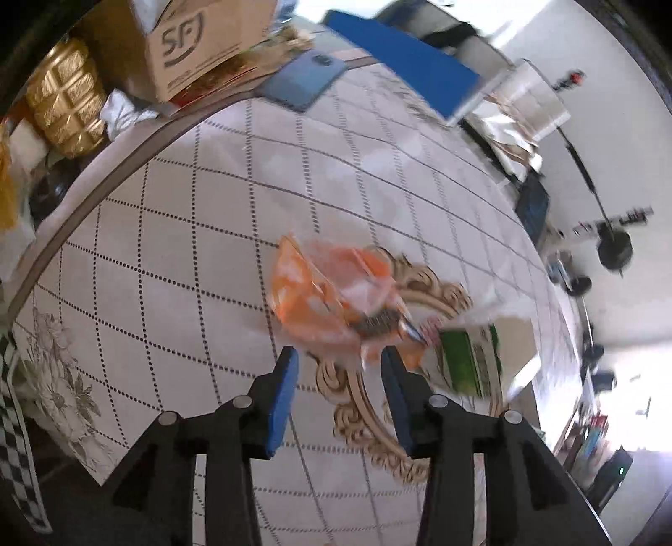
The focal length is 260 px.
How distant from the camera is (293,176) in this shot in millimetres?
221

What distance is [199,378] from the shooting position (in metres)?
0.172

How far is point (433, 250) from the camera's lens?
0.846ft

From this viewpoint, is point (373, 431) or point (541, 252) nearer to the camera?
point (373, 431)

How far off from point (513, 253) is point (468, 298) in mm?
131

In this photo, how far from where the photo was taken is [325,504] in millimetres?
181

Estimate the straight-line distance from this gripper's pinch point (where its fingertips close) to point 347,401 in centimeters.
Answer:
9.9

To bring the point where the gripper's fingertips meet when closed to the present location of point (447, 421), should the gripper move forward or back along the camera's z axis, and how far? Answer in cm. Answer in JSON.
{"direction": "back", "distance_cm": 6.4}

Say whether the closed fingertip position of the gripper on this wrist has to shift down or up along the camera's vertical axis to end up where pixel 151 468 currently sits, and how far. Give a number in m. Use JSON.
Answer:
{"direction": "down", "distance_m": 0.019}

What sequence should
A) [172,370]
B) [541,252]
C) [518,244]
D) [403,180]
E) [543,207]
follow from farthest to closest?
[541,252], [543,207], [518,244], [403,180], [172,370]

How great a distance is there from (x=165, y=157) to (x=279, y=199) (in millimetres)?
124

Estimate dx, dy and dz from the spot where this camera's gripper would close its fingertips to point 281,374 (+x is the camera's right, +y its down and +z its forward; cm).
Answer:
(-2.1, -0.1, -3.7)

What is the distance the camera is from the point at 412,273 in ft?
0.801

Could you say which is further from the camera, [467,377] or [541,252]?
[541,252]

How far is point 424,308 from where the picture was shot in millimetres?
243

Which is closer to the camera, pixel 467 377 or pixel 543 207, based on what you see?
pixel 467 377

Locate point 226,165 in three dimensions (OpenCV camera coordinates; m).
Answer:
(-0.101, -0.109, 0.202)

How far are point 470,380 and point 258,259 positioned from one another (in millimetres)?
218

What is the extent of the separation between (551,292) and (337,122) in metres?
0.430

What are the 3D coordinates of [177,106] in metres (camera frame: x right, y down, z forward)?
(-0.165, -0.186, 0.181)

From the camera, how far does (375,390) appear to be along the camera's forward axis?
21.5 centimetres

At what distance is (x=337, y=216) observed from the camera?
22.9 centimetres

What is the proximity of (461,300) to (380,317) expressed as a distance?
0.144 metres

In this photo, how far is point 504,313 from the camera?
0.189 m

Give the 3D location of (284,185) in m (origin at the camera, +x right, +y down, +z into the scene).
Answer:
(-0.048, -0.090, 0.217)

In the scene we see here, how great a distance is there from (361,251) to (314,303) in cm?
8.6

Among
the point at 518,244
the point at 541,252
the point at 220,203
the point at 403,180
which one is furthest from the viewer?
the point at 541,252
